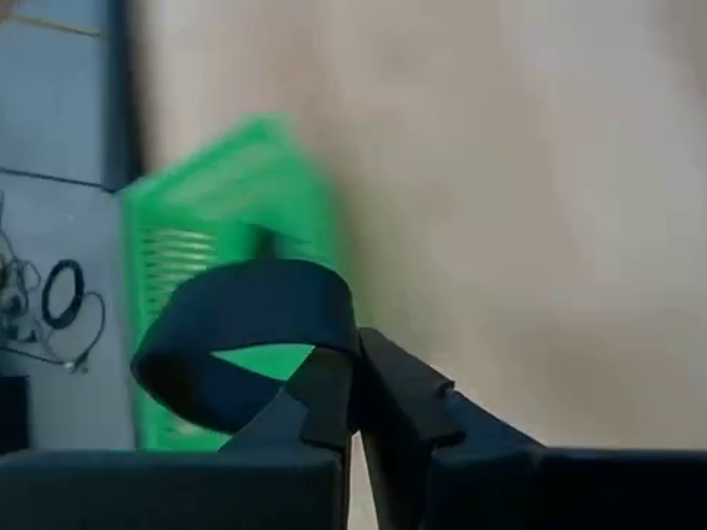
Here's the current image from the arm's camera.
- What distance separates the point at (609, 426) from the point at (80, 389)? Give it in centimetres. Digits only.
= 194.2
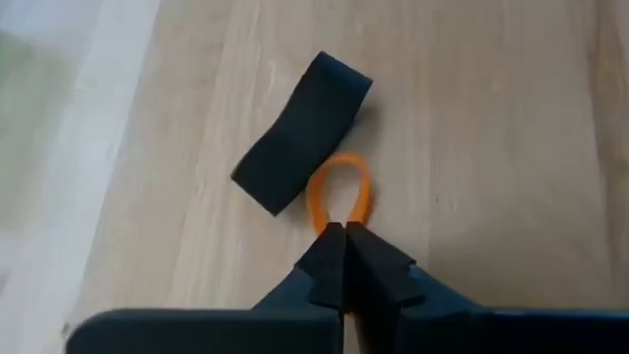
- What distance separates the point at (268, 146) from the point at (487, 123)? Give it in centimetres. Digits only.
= 7.1
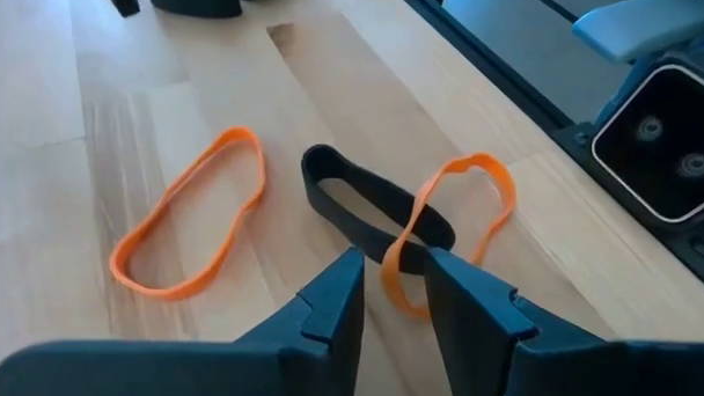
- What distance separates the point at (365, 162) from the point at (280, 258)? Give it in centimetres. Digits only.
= 5.3
